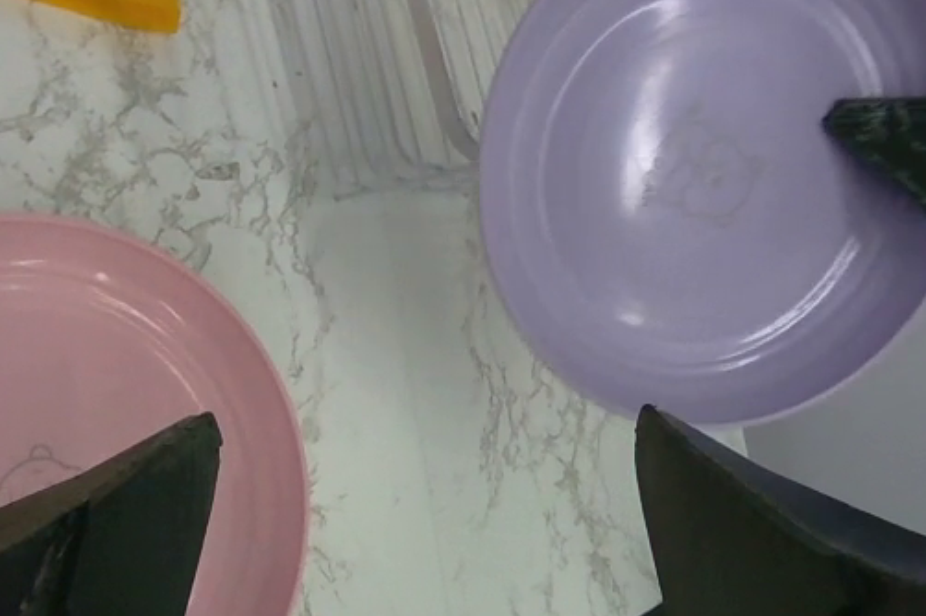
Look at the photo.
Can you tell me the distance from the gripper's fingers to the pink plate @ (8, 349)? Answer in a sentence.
The gap from the gripper tips to the pink plate @ (8, 349) is around 19.0 centimeters.

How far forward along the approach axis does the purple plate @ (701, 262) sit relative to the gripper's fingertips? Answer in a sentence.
To be level with the purple plate @ (701, 262), the gripper must still advance 12.9 centimeters.

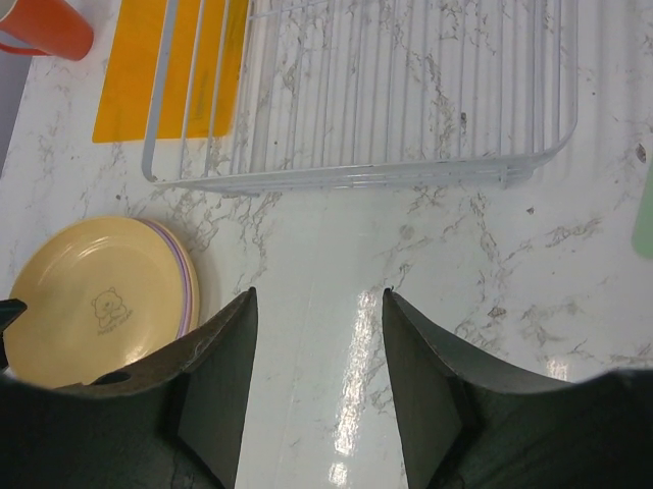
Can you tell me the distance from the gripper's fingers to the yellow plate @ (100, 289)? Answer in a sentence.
The gap from the gripper tips to the yellow plate @ (100, 289) is around 38.8 centimeters.

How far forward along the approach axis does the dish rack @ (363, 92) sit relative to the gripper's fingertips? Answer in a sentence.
To be level with the dish rack, the gripper must still advance 27.9 centimeters.

